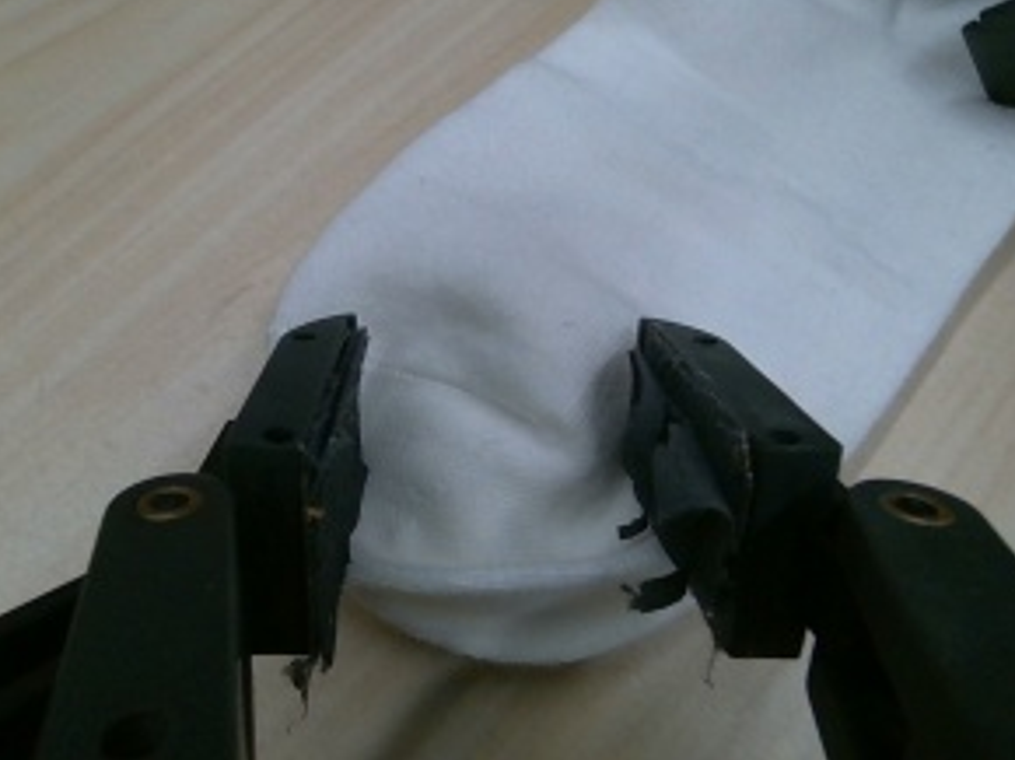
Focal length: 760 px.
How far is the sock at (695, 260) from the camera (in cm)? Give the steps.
Physical size ≈ 8.2 cm
Opposite edges: (514, 67), (862, 437)
Size in pixels = √((862 − 514)² + (437 − 67)²) = 508 px
Distance = focal length × physical size ÷ size in pixels = 760 × 8.2 ÷ 508 = 12.3 cm
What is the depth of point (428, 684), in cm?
10.0
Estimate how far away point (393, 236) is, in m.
0.107
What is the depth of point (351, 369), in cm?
9.0
